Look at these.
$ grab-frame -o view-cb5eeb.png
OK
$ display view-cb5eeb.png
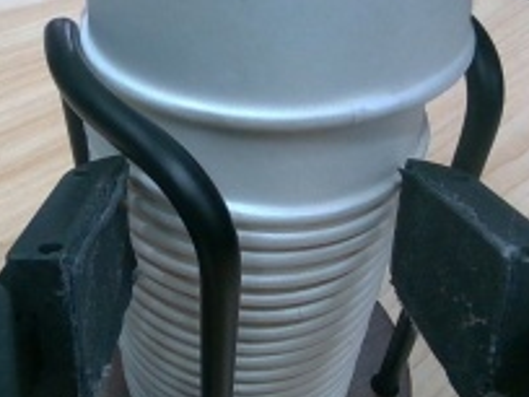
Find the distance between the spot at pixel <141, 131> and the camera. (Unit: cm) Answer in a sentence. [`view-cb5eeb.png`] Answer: Its depth is about 7.1 centimeters.
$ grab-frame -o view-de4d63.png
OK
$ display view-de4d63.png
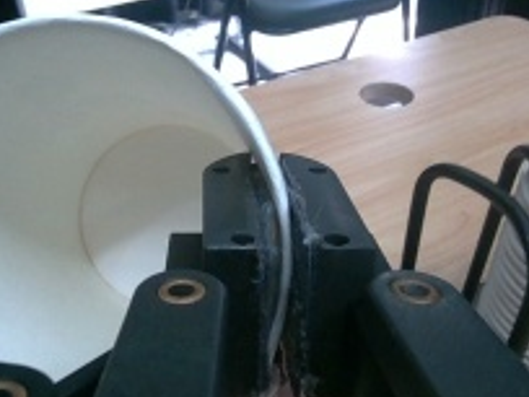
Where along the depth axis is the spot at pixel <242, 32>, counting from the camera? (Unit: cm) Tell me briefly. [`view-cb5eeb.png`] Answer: Roughly 7.0 centimeters.
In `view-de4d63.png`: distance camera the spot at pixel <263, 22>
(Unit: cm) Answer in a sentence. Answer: The depth is 117.7 centimeters.
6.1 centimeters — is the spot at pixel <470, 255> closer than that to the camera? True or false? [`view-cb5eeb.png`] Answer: False
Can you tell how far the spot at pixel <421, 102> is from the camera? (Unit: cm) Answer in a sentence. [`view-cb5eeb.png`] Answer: That's 8.3 centimeters.
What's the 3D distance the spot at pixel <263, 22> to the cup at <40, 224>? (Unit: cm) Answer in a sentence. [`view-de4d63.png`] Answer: That's roughly 108.0 centimeters.
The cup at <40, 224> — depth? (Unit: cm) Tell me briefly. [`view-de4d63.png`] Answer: Close to 16.8 centimeters.
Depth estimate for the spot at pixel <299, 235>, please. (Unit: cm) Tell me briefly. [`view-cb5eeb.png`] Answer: Close to 8.9 centimeters.
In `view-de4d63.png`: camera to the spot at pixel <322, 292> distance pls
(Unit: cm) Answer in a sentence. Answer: It's 7.9 centimeters away.
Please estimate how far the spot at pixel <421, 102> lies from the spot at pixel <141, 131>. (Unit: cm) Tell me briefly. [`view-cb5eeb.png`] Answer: About 4.0 centimeters, straight-line.
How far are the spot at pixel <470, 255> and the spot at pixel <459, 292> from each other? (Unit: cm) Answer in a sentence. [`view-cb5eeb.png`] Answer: I get 0.6 centimeters.
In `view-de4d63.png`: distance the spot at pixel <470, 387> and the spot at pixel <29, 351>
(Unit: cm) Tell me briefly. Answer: Close to 13.2 centimeters.
